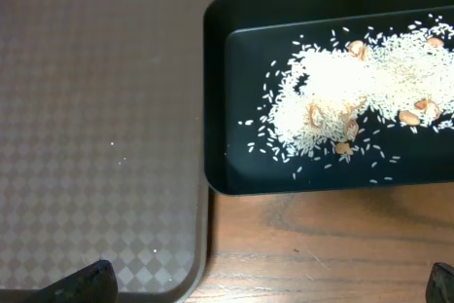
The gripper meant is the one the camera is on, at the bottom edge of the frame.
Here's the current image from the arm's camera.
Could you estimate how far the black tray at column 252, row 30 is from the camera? ~32.0 centimeters
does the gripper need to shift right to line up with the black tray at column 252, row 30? no
